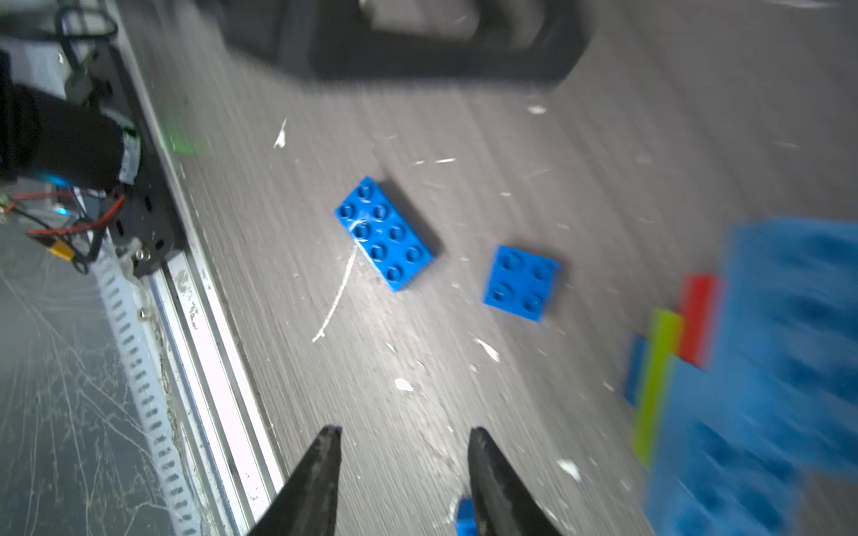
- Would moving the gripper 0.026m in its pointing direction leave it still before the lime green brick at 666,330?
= yep
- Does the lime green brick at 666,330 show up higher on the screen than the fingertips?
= yep
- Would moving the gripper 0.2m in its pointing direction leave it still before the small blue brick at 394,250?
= nope
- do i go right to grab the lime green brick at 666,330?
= yep
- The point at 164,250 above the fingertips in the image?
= yep
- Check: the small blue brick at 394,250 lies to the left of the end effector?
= yep
